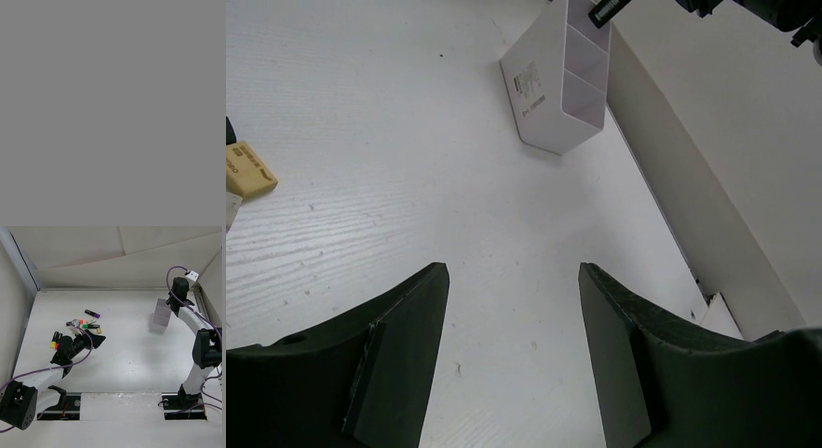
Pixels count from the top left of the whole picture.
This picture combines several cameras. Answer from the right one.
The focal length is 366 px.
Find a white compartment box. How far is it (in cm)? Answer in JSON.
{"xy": [557, 89], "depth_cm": 43.0}
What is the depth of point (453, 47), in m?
0.449
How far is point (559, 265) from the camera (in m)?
0.430
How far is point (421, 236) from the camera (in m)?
0.311
